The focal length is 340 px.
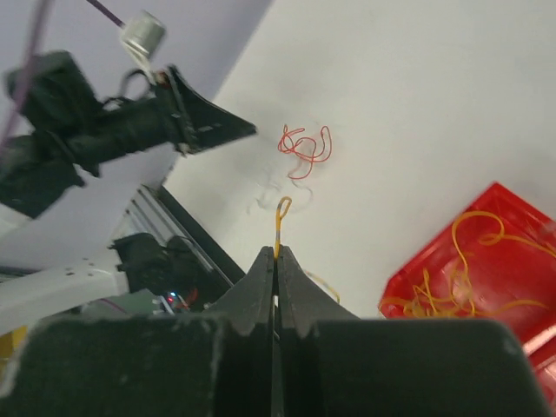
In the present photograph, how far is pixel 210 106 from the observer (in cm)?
39.5

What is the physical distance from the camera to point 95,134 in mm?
354

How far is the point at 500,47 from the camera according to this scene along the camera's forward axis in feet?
1.398

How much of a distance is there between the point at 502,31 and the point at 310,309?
0.516m

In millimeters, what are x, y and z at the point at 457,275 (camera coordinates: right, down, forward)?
(201, 71, 380)

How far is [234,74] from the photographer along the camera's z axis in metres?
0.731

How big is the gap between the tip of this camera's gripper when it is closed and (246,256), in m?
0.428

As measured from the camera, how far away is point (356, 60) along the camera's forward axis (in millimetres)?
551

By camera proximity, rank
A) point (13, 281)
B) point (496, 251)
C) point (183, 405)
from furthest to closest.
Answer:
1. point (13, 281)
2. point (496, 251)
3. point (183, 405)

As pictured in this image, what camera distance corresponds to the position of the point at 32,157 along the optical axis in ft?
1.105

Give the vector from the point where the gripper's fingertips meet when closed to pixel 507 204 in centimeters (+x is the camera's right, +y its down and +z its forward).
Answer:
(21.3, -2.6, 16.1)

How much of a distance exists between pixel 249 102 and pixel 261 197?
213 mm

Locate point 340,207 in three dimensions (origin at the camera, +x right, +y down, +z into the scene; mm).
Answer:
(90, -9, 494)

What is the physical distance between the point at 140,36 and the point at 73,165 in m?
0.151

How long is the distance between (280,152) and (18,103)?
370 mm

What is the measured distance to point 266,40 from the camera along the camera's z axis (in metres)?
0.699

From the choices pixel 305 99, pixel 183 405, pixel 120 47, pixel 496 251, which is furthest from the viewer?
pixel 120 47

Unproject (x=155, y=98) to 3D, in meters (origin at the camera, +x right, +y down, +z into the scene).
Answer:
(-0.132, -0.123, 0.362)

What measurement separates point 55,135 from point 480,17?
0.543 metres

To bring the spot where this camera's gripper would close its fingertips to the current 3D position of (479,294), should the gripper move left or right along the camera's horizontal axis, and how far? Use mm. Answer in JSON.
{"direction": "right", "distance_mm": 218}

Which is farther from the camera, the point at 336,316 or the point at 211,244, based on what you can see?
the point at 211,244

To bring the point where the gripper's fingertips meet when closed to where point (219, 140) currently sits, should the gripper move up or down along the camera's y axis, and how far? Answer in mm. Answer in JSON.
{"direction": "up", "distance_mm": 104}

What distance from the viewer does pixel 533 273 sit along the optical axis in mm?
341

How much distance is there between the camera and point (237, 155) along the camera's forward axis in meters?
0.652

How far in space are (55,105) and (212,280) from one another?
362 mm

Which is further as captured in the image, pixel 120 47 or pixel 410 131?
pixel 120 47
